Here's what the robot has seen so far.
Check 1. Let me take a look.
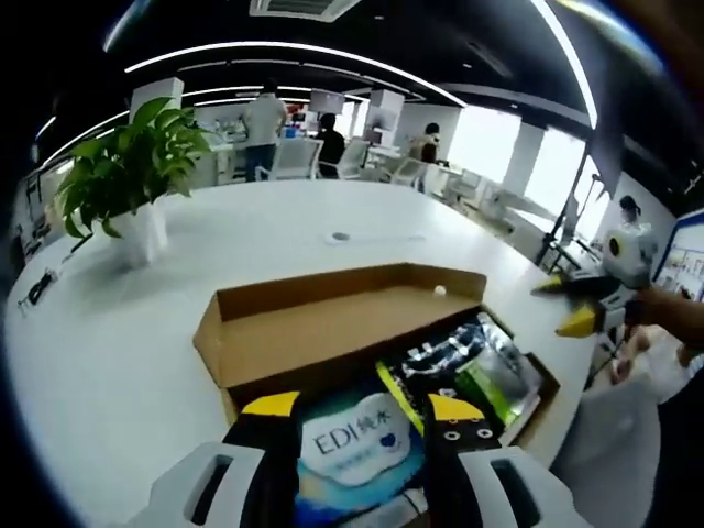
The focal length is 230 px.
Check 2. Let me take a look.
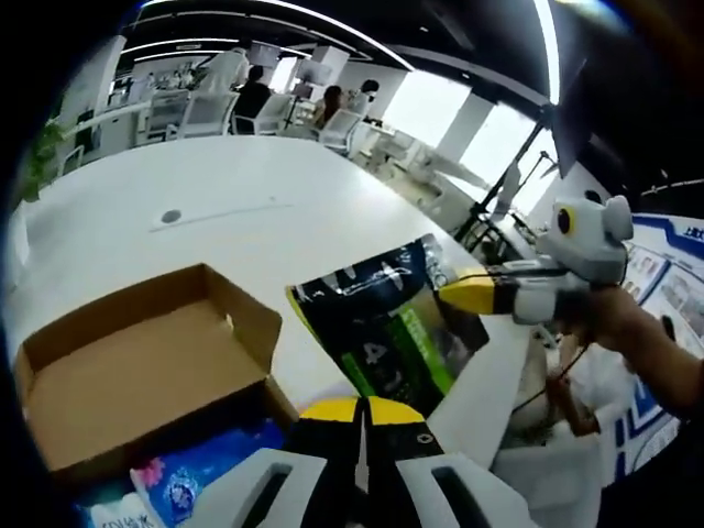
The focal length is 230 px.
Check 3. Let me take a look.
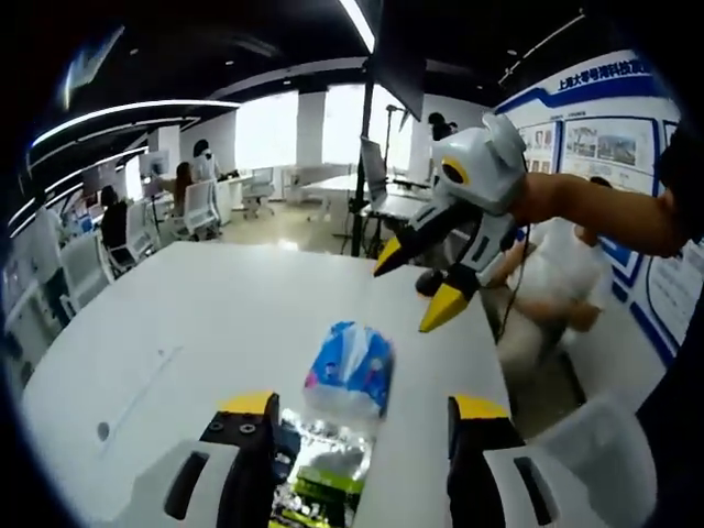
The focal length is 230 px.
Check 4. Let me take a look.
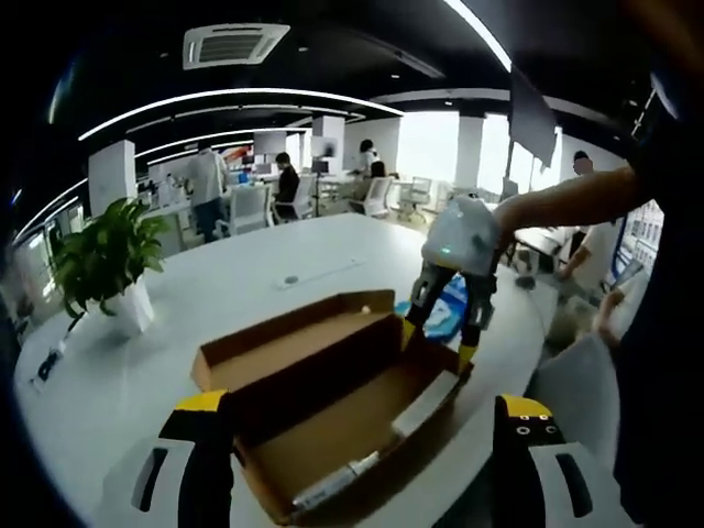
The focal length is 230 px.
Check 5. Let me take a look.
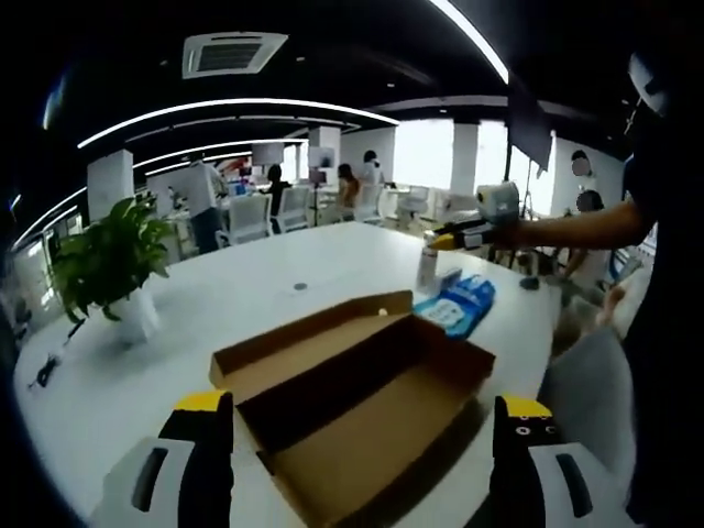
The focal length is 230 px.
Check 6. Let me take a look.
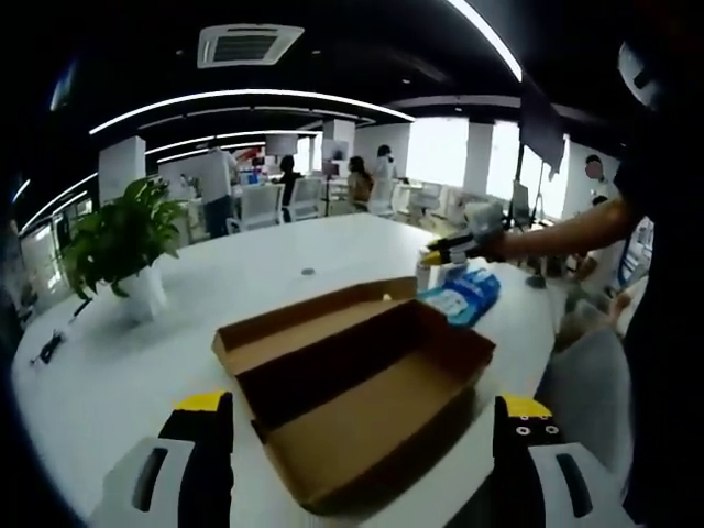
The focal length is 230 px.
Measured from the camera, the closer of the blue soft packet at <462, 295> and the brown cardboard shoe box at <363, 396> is the brown cardboard shoe box.
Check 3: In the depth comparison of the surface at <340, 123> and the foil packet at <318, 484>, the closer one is the foil packet at <318, 484>.
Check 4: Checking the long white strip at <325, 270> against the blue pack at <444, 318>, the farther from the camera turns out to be the long white strip.
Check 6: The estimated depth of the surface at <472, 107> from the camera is 312 cm.
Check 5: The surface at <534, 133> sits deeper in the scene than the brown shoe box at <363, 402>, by 36 cm.
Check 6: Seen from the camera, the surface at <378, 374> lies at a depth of 34 cm.
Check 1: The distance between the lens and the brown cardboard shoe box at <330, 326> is 24 cm.
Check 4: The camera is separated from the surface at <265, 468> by 21 cm.
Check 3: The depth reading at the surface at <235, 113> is 336 cm.
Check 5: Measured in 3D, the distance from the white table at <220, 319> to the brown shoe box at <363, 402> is 39 cm.
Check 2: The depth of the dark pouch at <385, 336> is 15 cm.
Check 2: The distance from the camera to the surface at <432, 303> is 18 cm.
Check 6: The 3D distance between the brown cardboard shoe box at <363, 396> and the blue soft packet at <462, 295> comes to 33 cm.
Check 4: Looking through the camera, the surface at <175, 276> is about 62 cm away.
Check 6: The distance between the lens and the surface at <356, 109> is 449 cm.
